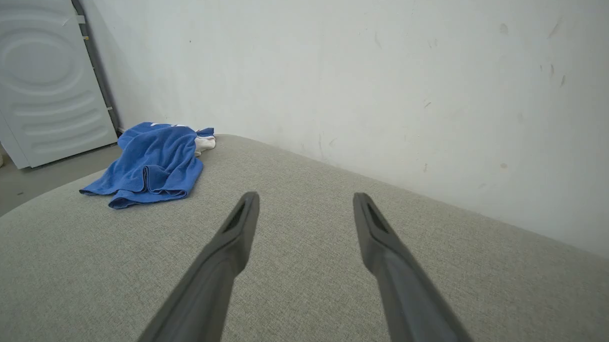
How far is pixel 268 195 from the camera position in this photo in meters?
0.37

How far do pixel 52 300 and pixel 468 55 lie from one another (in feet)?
2.07

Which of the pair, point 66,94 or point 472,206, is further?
point 66,94

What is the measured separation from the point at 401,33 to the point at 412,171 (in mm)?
271

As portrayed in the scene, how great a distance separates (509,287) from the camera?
242 millimetres

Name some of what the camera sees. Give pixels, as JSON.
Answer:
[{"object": "garment", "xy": [153, 163]}]

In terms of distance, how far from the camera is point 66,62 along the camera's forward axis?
3.852ft

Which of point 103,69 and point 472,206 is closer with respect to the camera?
point 472,206

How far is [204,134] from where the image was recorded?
0.60 m

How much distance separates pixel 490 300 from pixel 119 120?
6.266 feet

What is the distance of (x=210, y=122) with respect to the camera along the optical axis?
36.00 inches

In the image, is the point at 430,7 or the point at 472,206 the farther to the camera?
the point at 472,206

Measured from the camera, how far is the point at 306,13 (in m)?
0.53

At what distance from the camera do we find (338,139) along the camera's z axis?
0.61 m

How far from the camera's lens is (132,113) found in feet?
4.39

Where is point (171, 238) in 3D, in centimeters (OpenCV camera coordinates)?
(-15.7, 8.0, 29.0)

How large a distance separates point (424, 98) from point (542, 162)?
0.22 m

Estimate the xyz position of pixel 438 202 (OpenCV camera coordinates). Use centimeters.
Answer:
(21.0, 5.0, 38.5)
